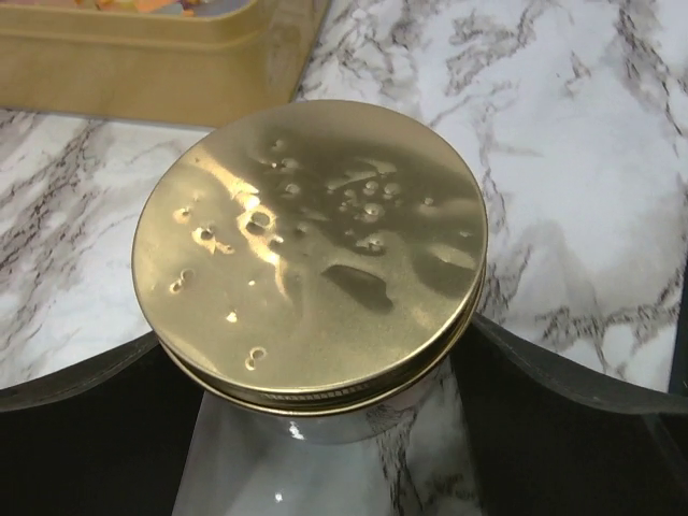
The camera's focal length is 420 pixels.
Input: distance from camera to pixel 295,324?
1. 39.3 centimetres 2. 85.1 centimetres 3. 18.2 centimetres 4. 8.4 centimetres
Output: 4
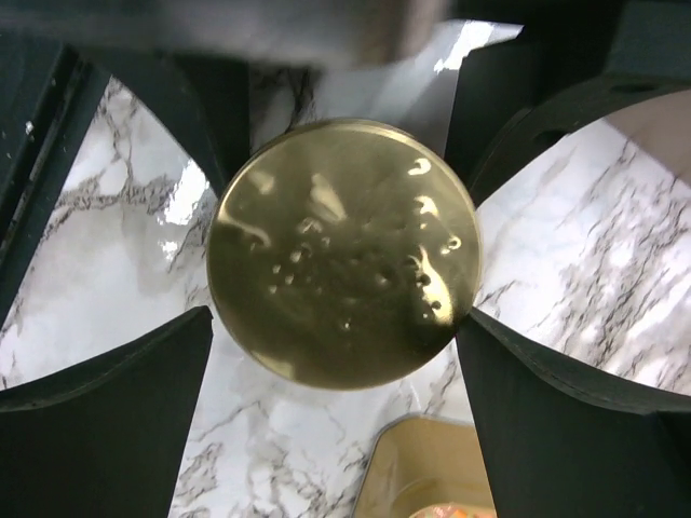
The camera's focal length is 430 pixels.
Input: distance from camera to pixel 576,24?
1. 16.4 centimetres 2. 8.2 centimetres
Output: 2
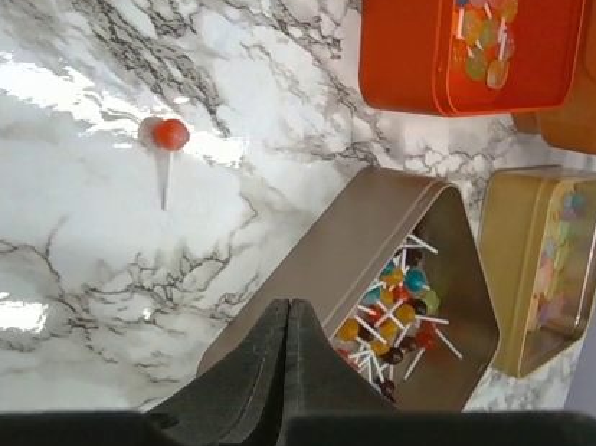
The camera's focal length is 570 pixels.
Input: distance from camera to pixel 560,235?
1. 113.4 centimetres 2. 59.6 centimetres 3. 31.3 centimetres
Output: 2
